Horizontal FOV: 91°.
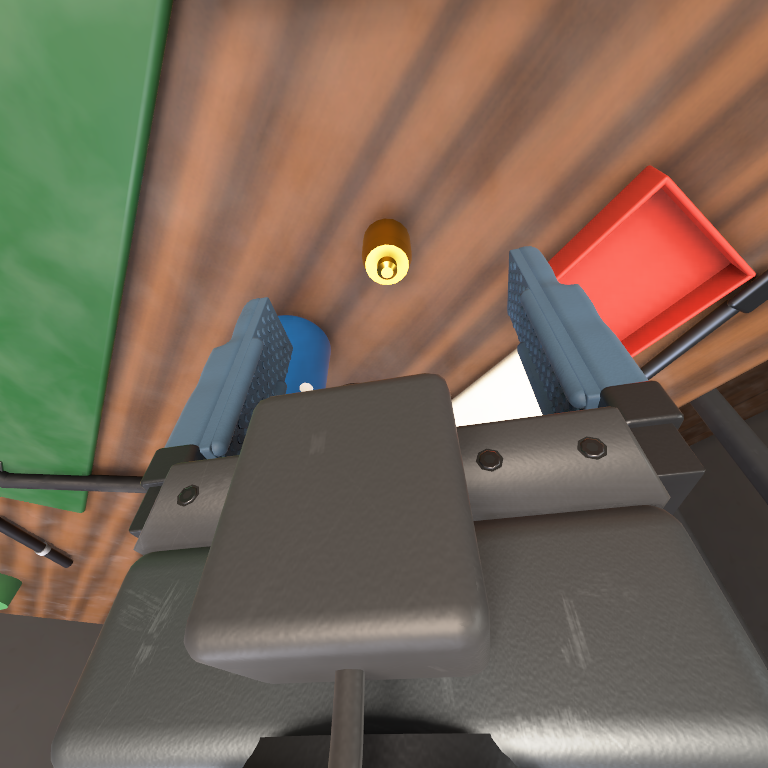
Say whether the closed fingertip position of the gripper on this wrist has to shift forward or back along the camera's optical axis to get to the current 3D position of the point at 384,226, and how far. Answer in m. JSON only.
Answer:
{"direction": "forward", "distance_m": 0.035}

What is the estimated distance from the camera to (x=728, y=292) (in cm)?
20.9

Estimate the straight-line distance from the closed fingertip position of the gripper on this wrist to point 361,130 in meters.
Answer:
0.083

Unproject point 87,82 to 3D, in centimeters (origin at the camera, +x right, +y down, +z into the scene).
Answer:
(-11.9, -12.1, 14.9)

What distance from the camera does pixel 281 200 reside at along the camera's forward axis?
0.190m

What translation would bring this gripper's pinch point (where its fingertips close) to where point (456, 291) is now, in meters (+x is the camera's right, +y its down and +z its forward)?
(0.042, -0.023, 0.073)

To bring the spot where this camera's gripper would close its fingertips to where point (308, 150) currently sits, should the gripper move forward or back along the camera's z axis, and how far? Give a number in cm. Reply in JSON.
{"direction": "forward", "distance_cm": 1.9}

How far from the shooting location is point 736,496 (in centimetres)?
143.9

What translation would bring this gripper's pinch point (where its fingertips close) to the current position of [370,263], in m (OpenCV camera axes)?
(-0.009, -0.027, 0.032)

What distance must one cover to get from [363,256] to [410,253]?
24 mm

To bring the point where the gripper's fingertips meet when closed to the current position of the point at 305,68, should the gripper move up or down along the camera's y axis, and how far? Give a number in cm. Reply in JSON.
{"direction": "up", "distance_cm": 9.6}

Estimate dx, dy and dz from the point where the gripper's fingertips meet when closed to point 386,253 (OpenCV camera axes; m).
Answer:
(-0.001, -0.031, 0.028)

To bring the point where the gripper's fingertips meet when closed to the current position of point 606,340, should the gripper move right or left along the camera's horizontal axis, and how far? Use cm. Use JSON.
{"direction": "right", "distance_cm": 5.5}

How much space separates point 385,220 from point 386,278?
34 mm

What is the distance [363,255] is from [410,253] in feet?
0.078

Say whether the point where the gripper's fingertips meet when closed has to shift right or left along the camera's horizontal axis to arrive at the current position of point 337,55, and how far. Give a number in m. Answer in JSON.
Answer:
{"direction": "left", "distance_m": 0.021}

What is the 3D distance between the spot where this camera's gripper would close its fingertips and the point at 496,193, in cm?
8.9

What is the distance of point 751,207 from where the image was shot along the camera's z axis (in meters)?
0.193

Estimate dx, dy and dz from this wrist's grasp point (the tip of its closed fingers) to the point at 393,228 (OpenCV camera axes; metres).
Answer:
(0.002, -0.045, 0.034)

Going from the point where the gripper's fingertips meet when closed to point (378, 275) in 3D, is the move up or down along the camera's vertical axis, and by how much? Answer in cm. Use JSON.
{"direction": "up", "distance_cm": 2.2}
